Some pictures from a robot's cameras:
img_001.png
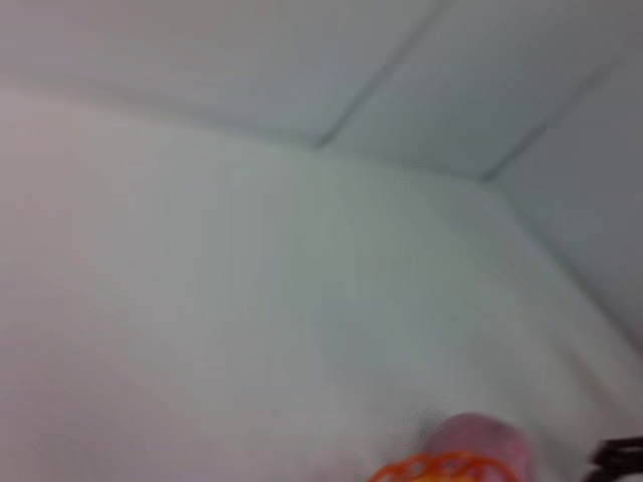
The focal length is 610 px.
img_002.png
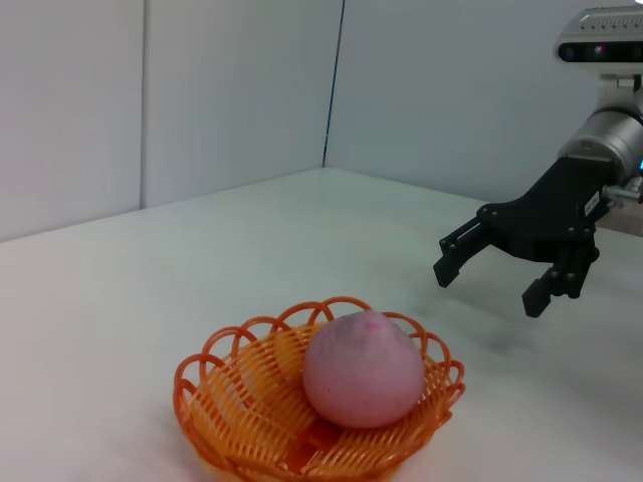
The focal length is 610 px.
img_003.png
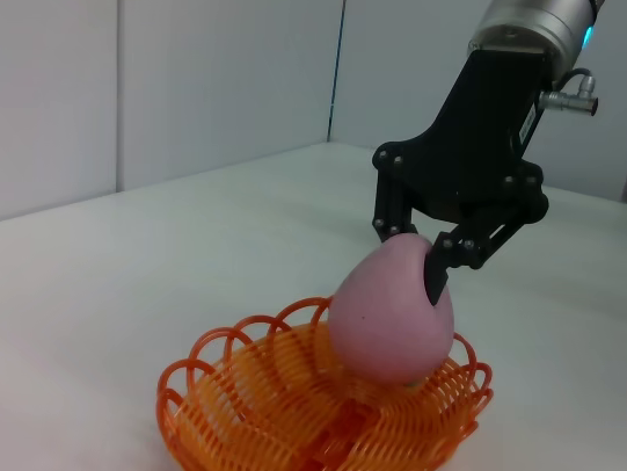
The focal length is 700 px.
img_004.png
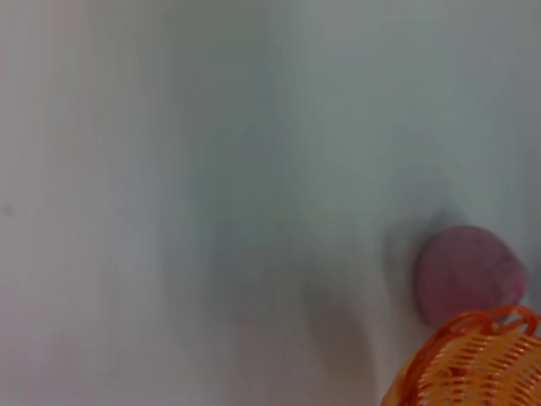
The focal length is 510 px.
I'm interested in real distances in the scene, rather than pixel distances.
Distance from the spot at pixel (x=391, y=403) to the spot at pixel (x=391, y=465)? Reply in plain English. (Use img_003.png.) Straight line: 4.6 cm.
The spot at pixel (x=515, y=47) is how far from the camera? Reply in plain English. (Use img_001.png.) Its depth is about 57.0 cm.
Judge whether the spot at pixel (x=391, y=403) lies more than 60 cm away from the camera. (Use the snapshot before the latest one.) no
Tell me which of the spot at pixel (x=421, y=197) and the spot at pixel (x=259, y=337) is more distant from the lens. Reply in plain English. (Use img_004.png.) Farther: the spot at pixel (x=421, y=197)
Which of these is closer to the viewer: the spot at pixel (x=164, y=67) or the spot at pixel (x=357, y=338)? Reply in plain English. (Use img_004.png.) The spot at pixel (x=164, y=67) is closer to the camera.
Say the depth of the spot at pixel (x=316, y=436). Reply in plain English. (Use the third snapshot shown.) Somewhere near 31.4 cm.
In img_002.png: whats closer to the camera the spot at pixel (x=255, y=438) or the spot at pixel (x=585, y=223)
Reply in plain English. It's the spot at pixel (x=255, y=438).
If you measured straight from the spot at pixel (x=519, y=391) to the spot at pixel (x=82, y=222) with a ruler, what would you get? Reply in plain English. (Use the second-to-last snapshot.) Around 34.5 cm, point to point.
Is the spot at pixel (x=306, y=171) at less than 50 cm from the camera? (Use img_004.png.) yes
